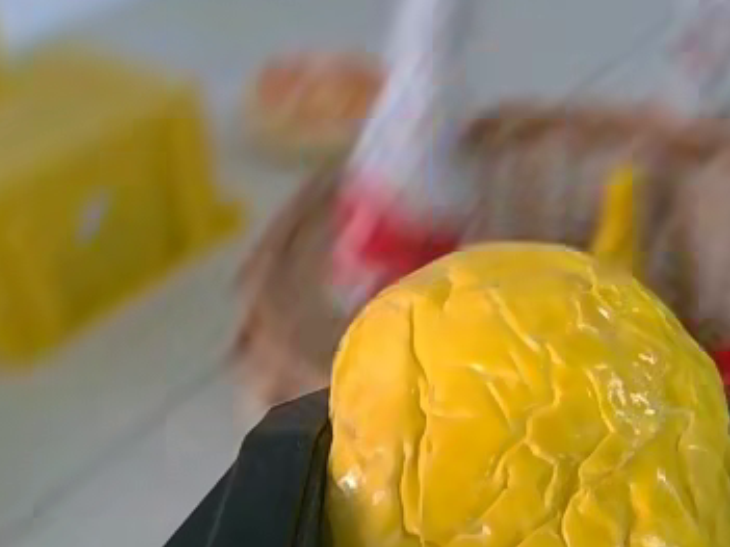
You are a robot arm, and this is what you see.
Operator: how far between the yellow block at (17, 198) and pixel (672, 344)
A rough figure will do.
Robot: 314 mm.
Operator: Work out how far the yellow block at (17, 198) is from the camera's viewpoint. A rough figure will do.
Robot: 343 mm.
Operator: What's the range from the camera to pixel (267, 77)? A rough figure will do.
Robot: 497 mm.
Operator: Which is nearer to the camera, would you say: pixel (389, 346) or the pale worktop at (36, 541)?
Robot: Pixel (389, 346).
